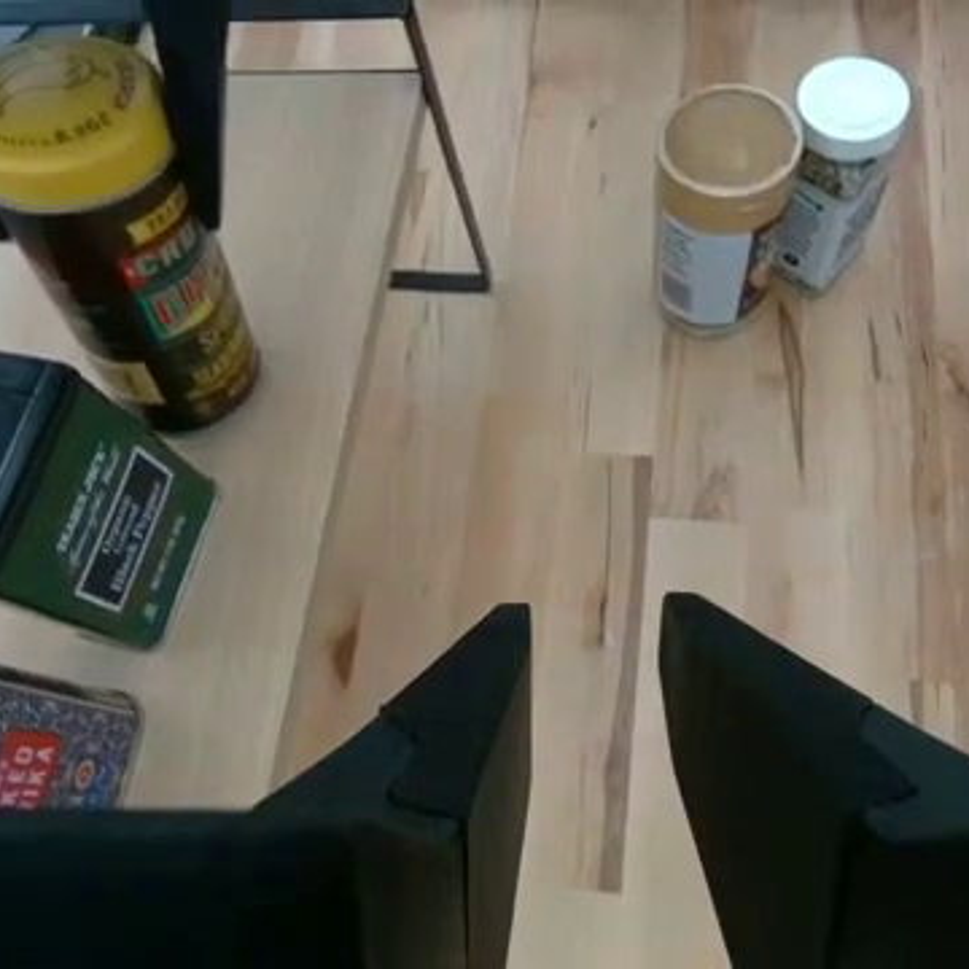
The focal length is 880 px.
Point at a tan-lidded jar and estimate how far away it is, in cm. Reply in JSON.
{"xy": [730, 149], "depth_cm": 35.3}
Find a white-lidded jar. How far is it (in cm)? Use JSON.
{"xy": [854, 95], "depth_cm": 35.6}
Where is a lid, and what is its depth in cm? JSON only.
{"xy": [55, 117], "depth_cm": 19.2}
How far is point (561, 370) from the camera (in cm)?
45.0
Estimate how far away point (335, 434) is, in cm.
28.6
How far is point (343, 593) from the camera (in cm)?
42.1
